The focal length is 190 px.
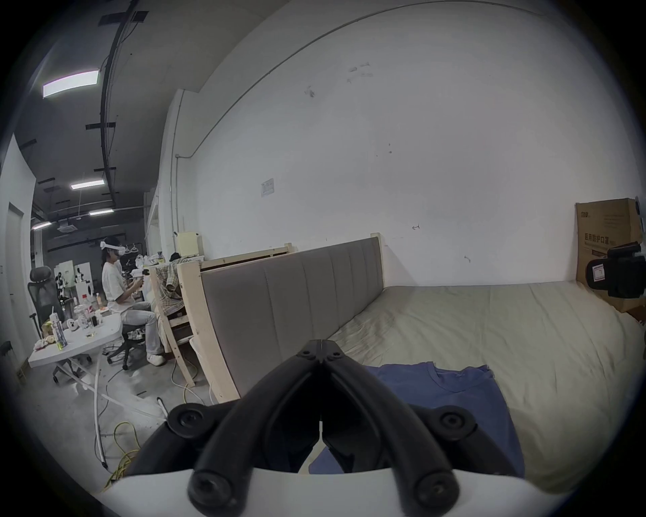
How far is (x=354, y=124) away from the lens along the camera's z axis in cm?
124.3

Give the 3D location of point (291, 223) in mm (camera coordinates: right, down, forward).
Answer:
(-298, -338, 1774)

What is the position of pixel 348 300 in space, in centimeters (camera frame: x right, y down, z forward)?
(11.6, 18.9, 85.3)

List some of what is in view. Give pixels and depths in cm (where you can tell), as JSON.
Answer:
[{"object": "person", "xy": [118, 283]}, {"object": "shirt", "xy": [451, 388], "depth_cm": 32.5}]

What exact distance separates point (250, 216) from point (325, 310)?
71.81 inches

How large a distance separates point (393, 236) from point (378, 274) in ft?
0.974

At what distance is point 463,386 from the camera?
0.313m

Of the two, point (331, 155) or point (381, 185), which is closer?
point (381, 185)

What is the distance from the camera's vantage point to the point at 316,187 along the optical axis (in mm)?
1548

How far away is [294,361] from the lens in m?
0.083

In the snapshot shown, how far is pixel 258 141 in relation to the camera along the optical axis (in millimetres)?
1887

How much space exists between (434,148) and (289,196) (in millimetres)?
1292

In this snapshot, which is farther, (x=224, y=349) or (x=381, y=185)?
(x=381, y=185)

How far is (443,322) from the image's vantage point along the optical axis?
65.2cm

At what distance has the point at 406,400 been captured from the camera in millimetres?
340

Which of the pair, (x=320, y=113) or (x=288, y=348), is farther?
(x=320, y=113)

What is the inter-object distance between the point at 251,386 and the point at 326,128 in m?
1.757

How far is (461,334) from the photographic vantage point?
20.81 inches
